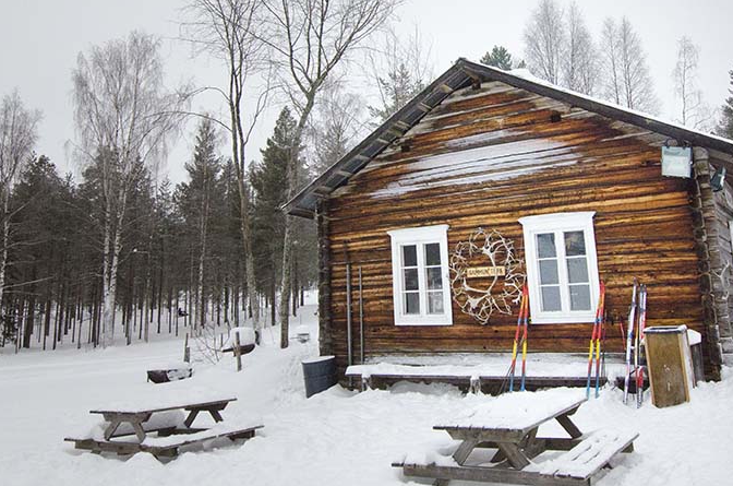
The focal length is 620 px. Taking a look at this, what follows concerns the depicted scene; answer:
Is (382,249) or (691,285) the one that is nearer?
(691,285)

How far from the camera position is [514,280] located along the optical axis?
11148mm

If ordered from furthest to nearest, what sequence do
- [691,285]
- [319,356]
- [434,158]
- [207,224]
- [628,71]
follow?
1. [207,224]
2. [628,71]
3. [319,356]
4. [434,158]
5. [691,285]

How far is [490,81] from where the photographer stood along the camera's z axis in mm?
11566

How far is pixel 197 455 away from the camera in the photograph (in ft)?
26.0

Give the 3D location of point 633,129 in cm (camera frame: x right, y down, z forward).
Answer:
(459, -194, 1023)

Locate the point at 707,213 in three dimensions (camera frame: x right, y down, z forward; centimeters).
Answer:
(545, -46, 955)

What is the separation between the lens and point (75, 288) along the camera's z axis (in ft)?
133

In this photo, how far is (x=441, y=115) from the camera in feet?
39.9

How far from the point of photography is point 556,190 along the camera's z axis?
10.8m

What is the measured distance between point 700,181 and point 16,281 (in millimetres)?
36080

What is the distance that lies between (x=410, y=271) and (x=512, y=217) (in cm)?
245

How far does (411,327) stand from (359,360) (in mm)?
1353

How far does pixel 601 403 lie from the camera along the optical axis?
30.4 ft

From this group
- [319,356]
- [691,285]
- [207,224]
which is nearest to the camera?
[691,285]

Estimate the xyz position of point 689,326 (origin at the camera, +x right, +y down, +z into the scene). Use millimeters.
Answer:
(5160, 1317, 9749)

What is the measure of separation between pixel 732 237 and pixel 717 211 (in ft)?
9.09

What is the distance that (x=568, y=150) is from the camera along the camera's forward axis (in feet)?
35.1

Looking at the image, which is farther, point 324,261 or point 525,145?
point 324,261

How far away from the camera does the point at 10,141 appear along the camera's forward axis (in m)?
29.0

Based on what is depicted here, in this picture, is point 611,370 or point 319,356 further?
point 319,356

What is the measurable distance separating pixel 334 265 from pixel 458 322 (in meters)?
3.10

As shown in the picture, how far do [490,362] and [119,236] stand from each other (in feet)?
68.3
